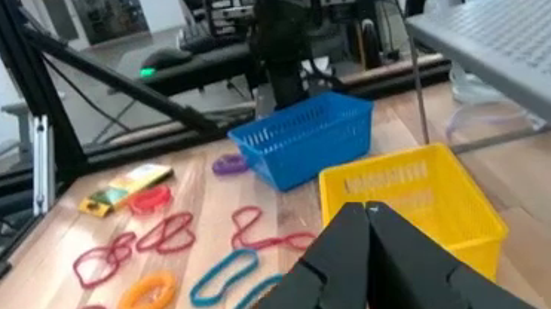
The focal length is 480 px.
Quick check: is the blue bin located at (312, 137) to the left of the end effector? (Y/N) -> Y.
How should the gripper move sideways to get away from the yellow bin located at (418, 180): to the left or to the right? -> Left.
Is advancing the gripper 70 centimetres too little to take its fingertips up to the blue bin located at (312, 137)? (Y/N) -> N.
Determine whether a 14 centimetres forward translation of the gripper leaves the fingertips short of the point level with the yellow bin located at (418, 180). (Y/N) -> Y.
